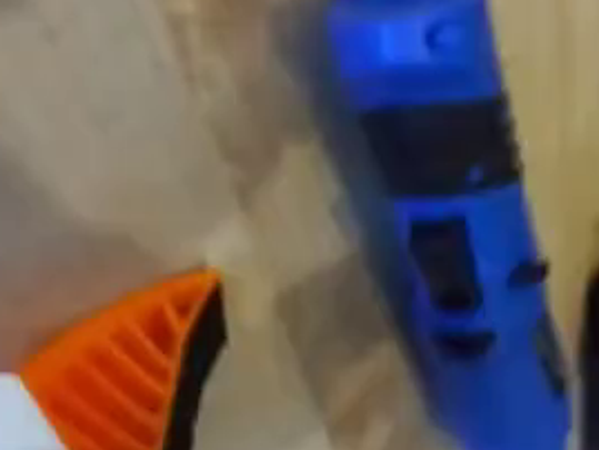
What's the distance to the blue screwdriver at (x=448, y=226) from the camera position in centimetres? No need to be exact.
Looks like 20 cm.
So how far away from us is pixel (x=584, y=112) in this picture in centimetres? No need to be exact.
I'd say 29 cm.
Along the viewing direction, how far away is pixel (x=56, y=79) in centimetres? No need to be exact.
Estimated at 17 cm.
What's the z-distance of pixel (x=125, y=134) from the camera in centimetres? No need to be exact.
Around 18 cm.
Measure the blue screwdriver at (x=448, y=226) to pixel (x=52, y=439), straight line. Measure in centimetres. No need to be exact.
Around 10 cm, point to point.
